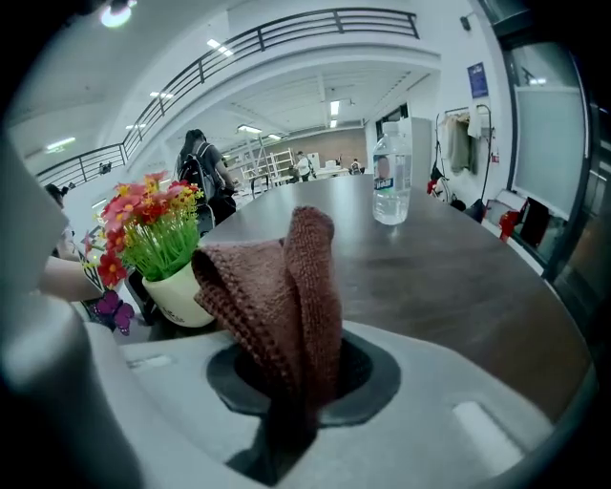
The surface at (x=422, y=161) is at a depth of 81.1 inches.
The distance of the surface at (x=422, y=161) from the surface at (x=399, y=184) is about 122.0 inches.
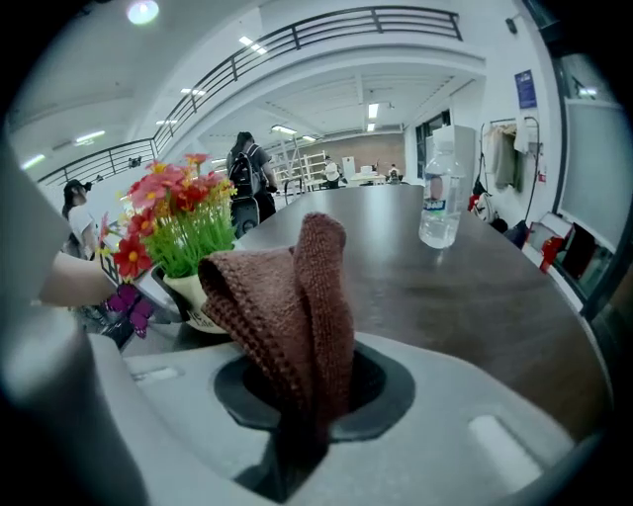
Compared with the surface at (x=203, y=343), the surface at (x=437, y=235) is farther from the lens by 3.2 inches.
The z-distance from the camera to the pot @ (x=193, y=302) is 4.8 inches.
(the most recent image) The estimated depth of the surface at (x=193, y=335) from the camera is 6.6 inches.
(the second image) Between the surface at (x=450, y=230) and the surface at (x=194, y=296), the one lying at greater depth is the surface at (x=450, y=230).
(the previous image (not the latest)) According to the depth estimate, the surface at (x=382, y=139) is 8.3 inches from the camera.
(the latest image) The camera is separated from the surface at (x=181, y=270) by 4.6 inches.
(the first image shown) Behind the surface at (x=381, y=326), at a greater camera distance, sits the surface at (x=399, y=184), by 4.4 inches.
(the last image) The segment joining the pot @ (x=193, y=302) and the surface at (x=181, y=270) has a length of 1.4 inches.
